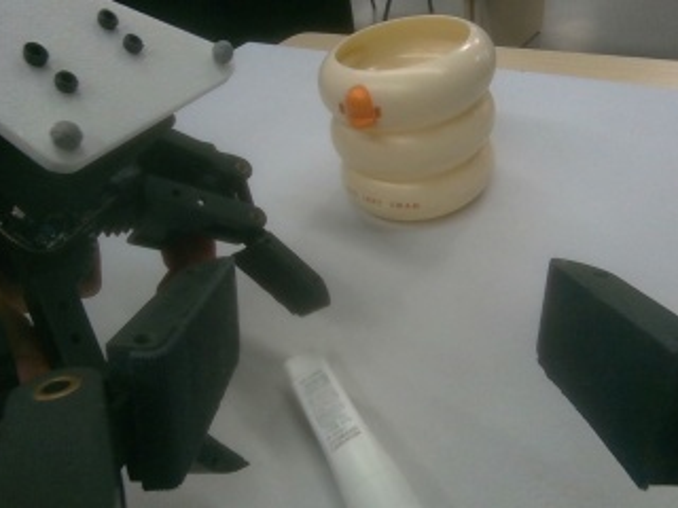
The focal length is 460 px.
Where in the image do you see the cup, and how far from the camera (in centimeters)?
[414,117], 24.4 centimeters

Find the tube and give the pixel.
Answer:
(342,434)

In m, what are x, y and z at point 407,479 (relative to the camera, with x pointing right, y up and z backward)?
(0.028, -0.093, -0.188)

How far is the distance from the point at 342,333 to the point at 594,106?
276mm

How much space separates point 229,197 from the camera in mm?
190

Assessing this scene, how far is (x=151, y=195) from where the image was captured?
0.158 metres

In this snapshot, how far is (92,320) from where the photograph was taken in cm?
29.6

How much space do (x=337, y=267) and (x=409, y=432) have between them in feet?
0.373

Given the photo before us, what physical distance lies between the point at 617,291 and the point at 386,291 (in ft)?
0.604

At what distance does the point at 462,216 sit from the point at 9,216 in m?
0.238

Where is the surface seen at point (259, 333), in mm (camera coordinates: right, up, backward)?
(-45, -45, -260)

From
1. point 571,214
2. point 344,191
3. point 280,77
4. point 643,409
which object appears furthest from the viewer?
point 280,77

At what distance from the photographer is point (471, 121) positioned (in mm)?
261

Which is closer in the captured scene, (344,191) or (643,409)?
(643,409)

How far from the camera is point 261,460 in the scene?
0.207 metres

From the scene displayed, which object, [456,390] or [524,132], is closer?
[456,390]

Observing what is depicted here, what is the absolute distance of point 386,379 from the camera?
223 millimetres

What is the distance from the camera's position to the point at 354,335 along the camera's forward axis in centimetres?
24.6

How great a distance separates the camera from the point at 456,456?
0.191m
